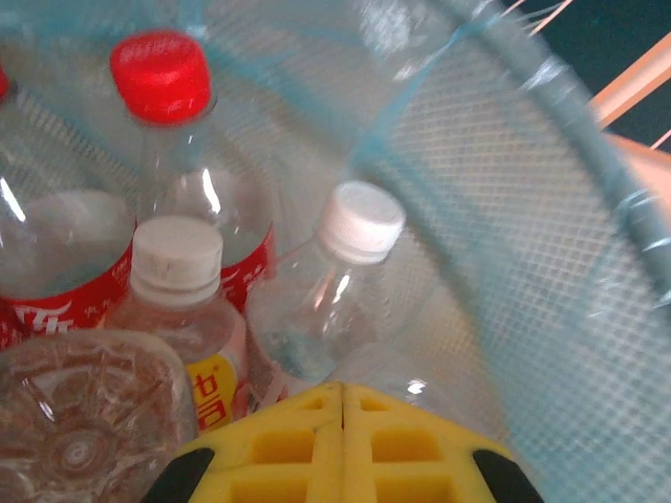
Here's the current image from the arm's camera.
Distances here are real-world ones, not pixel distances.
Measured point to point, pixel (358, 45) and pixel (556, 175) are 73 mm apart.
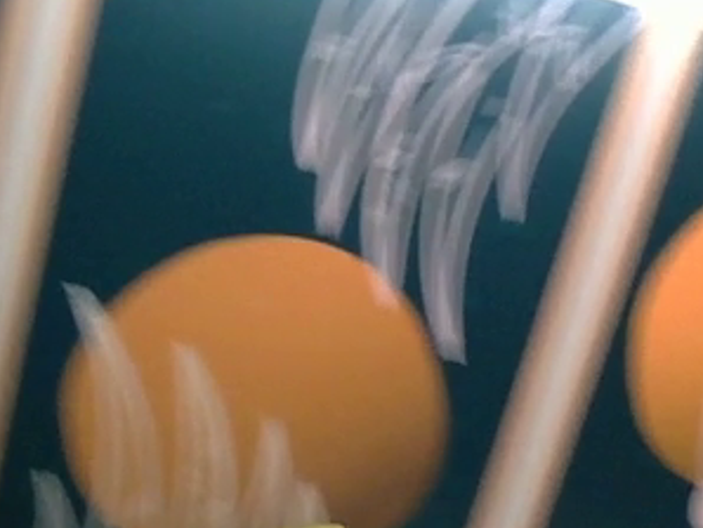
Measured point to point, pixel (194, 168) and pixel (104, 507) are 221 mm apart.
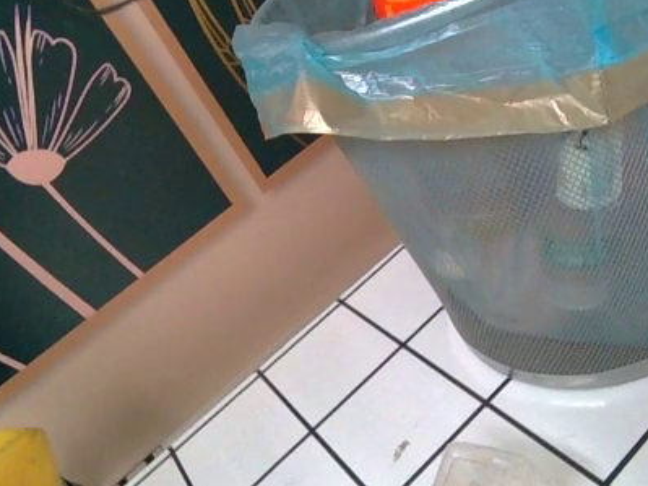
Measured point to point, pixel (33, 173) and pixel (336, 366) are 298 mm apart.
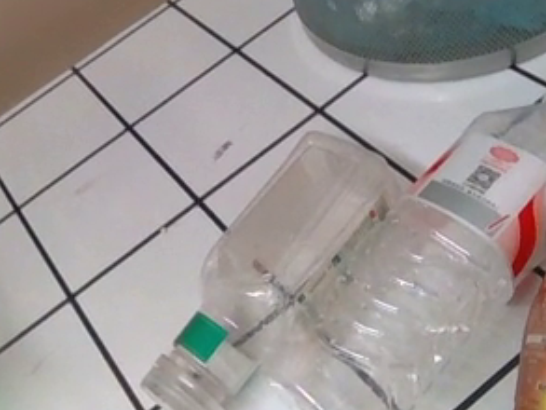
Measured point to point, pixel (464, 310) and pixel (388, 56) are 189 mm apart.
